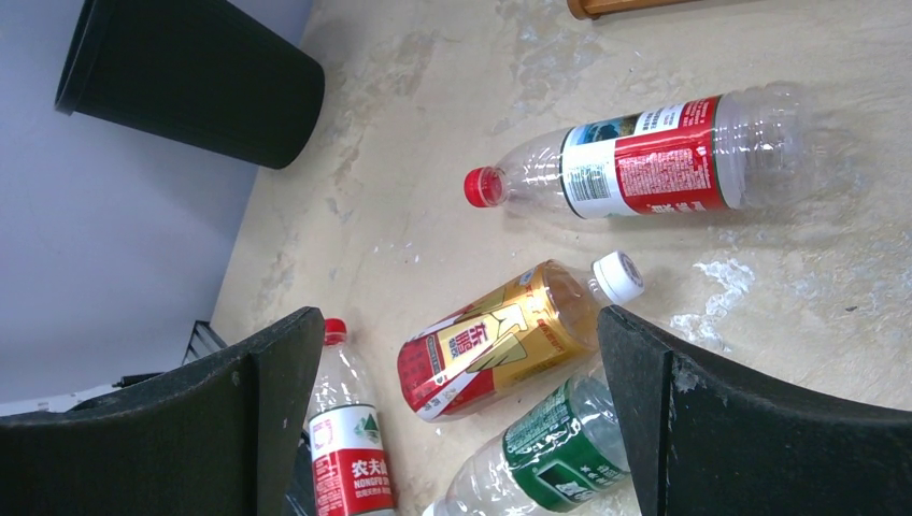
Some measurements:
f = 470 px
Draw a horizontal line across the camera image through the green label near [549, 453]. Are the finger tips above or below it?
In the camera image, the finger tips are above the green label near [549, 453].
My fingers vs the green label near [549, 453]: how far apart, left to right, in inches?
Something like 1.9 inches right.
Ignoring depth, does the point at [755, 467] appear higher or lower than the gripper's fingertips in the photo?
The point at [755, 467] is lower in the photo.
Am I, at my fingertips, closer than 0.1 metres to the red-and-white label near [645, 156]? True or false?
False.
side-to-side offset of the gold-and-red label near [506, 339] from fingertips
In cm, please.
It's 2.7 centimetres right.
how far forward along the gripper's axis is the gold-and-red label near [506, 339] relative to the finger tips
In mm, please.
64 millimetres more.
